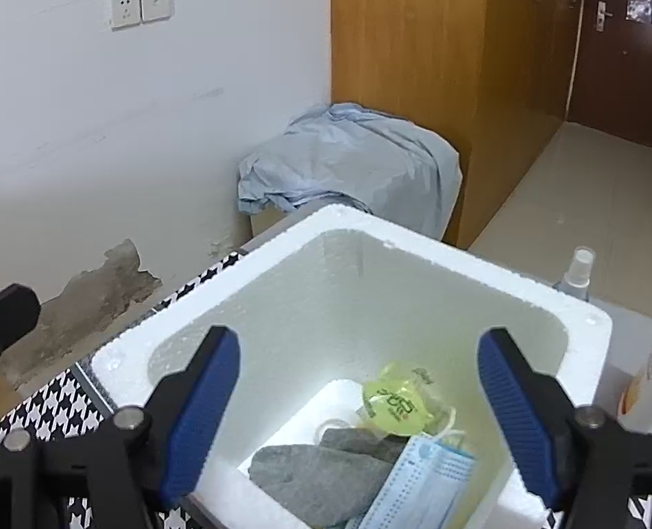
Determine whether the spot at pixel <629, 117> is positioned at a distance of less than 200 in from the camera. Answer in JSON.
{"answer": true}
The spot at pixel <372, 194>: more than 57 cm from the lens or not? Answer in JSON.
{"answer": true}
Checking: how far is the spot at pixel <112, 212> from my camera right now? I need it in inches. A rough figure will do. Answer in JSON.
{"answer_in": 40}
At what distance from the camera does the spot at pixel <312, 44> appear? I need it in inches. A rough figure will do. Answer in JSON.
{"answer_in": 53}
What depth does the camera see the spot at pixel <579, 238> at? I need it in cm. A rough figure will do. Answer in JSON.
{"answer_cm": 174}
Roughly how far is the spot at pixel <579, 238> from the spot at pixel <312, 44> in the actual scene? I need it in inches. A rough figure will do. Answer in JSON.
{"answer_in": 58}
